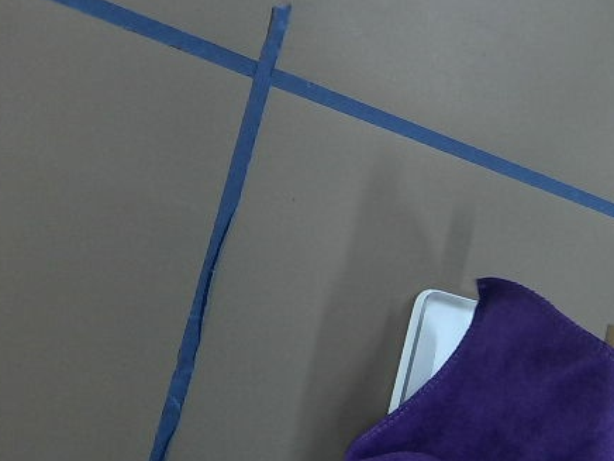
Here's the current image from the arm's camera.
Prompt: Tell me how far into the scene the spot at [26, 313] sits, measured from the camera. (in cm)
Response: 32.3 centimeters

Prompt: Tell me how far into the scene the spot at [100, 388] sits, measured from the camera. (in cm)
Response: 33.5 centimeters

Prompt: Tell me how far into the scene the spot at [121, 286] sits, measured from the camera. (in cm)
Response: 33.8 centimeters

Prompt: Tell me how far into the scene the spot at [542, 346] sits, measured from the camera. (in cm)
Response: 33.2 centimeters

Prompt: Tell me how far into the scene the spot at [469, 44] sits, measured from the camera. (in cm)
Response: 41.3 centimeters

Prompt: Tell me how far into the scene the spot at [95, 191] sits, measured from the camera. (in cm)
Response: 33.3 centimeters

